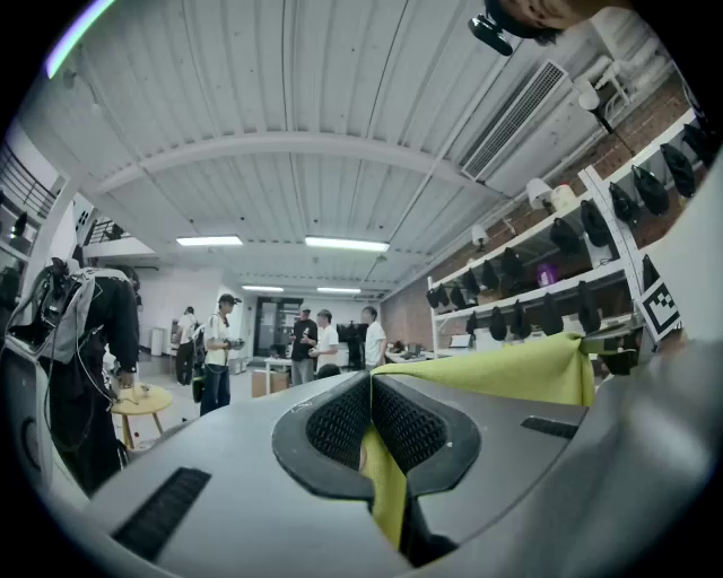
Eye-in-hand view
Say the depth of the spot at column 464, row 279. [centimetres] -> 148.2 cm.
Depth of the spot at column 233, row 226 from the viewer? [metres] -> 2.305 m.
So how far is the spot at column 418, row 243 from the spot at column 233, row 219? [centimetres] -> 316.9 cm.
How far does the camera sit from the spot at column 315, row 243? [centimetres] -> 231.2 cm.
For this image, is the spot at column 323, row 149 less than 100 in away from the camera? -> Yes.
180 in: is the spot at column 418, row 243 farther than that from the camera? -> No.
